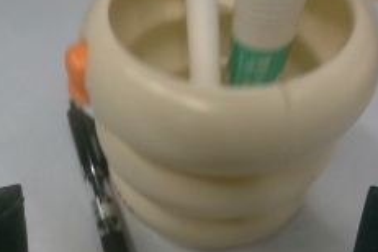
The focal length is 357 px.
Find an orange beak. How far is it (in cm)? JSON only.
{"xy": [77, 66], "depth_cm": 11.5}
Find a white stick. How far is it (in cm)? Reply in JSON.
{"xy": [201, 35], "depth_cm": 13.5}
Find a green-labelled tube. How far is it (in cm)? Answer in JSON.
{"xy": [265, 43], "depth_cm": 13.3}
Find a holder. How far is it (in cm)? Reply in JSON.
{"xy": [231, 123], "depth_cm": 9.5}
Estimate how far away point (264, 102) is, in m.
0.094
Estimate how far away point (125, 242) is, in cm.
17.2
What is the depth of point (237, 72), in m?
0.153
